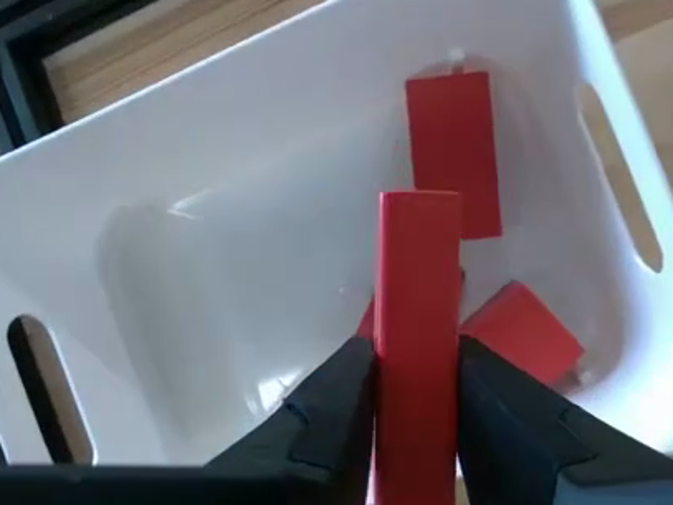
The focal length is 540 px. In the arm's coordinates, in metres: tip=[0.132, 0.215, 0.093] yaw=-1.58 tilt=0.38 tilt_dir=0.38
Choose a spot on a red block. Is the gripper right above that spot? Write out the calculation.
Red block: pixel (419, 274)
Going straight down, the gripper lands at: (418, 363)
Gap right in the image ≈ 0.001 m
Gap up in the image ≈ 0.018 m
Image right, in the arm's axes = (cos(yaw), sin(yaw)) = (cos(-1.58), sin(-1.58)) = (-0.009, -1.000)
Image up, in the arm's axes = (-sin(yaw), cos(yaw)) = (1.000, -0.009)
Move = gap right · image right + gap up · image up = 0.001 · (-0.009, -1.000) + 0.018 · (1.000, -0.009) = (0.018, -0.001) m
Target = tip + move = (0.132, 0.215) + (0.018, -0.001) = (0.150, 0.214) m
Length of the move = √(0.018² + (-0.001)²) = 0.018 m
Lined up (within 0.02 m)? 0.018 < 0.02, so yes
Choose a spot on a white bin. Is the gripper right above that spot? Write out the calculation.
White bin: pixel (169, 230)
Going straight down, the gripper lands at: (418, 363)
Gap right in the image ≈ -0.112 m
Gap up in the image ≈ 0.036 m
Image right, in the arm's axes = (cos(yaw), sin(yaw)) = (cos(-1.58), sin(-1.58)) = (-0.009, -1.000)
Image up, in the arm's axes = (-sin(yaw), cos(yaw)) = (1.000, -0.009)
Move = gap right · image right + gap up · image up = -0.112 · (-0.009, -1.000) + 0.036 · (1.000, -0.009) = (0.037, 0.112) m
Target = tip + move = (0.132, 0.215) + (0.037, 0.112) = (0.169, 0.327) m
Length of the move = √(0.037² + 0.112²) = 0.118 m
Lined up (within 0.02 m)? 0.118 ≥ 0.02, so no
